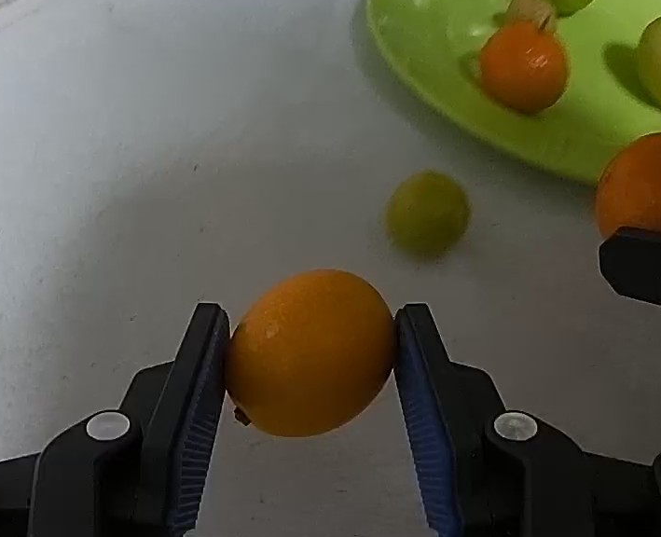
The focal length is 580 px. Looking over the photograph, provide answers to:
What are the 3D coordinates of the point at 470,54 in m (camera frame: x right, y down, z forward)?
(0.070, -0.103, 0.261)

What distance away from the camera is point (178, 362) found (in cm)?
9.4

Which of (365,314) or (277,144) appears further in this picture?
(277,144)

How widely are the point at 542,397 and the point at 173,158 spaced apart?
0.163 meters

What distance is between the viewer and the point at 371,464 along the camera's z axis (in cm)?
15.9

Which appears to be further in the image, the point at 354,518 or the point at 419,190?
the point at 419,190

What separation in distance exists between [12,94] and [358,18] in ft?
0.608

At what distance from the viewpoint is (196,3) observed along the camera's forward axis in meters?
0.289

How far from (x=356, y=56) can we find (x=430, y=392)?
21.6cm

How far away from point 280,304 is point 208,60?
190 millimetres

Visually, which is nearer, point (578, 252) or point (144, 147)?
point (578, 252)

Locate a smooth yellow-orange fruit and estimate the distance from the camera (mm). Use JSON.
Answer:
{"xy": [310, 352], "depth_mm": 104}

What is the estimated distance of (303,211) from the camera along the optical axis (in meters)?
0.210

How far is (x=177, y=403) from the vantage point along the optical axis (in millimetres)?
84

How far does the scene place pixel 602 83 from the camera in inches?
10.17

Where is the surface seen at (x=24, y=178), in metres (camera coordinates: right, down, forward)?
(-0.126, -0.033, 0.211)

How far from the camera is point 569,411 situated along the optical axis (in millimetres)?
169

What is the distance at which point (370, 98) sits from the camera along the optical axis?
0.248m
